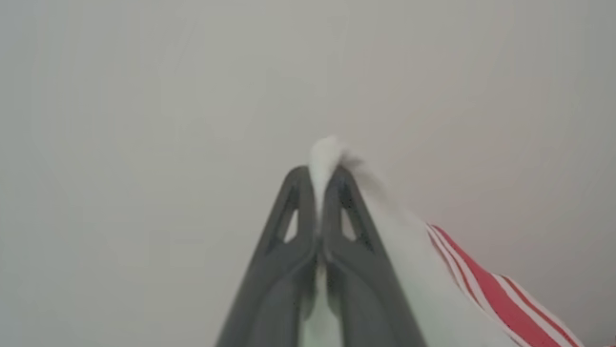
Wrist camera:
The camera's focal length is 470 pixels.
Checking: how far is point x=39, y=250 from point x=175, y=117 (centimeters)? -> Estimated: 10.2 centimeters.
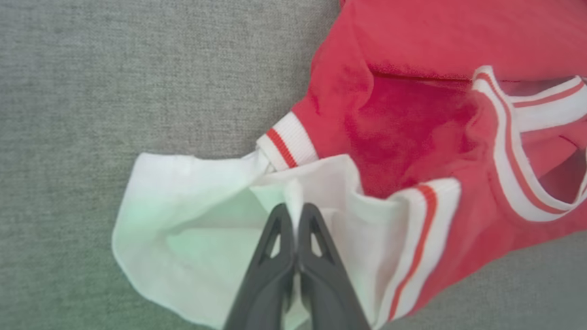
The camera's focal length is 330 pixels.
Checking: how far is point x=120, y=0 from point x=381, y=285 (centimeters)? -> Estimated: 16.2 centimeters.
